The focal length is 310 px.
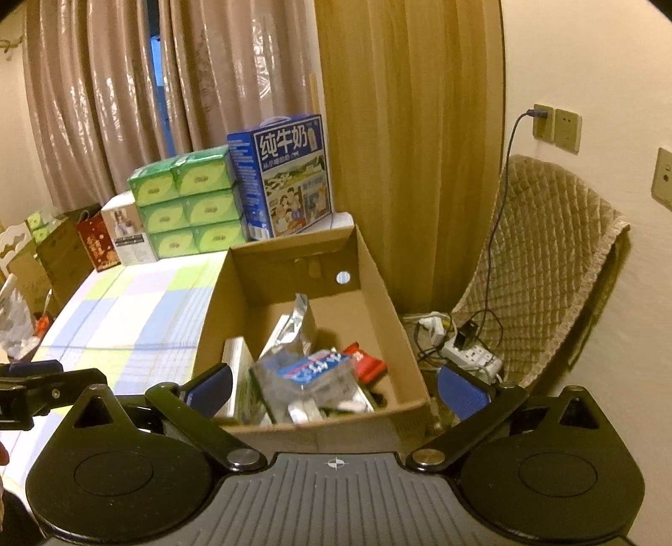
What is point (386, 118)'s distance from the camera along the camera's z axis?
730 mm

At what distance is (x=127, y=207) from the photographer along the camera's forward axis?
2.175ft

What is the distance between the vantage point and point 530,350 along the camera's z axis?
619mm

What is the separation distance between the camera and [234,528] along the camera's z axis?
34mm

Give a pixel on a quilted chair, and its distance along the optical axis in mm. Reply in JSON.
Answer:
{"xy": [543, 260], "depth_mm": 591}

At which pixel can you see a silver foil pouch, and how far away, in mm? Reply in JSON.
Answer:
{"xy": [294, 332], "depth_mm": 370}

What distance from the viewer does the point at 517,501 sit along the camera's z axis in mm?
37

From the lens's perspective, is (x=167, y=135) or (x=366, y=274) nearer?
(x=366, y=274)

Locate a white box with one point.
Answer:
[237,370]

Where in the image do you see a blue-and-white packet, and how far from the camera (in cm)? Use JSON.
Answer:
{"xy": [315, 368], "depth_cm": 31.5}

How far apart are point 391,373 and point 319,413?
127 millimetres

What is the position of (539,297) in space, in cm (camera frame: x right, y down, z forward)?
(45.6, 4.8, 60.3)

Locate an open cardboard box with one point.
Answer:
[381,308]

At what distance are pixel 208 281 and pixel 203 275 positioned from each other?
30 mm

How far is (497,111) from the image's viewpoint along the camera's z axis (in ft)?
2.369

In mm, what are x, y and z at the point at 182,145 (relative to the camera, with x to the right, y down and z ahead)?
(-790, -673, 1410)

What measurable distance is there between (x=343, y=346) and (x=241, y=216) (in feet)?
1.379

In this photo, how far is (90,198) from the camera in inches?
59.94

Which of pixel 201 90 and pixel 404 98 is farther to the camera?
pixel 201 90

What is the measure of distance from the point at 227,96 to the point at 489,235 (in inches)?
53.71

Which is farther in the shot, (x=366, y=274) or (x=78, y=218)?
(x=78, y=218)

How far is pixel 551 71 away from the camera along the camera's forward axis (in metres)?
0.484

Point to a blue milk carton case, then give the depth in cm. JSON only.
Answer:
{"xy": [286, 180], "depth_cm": 70.3}
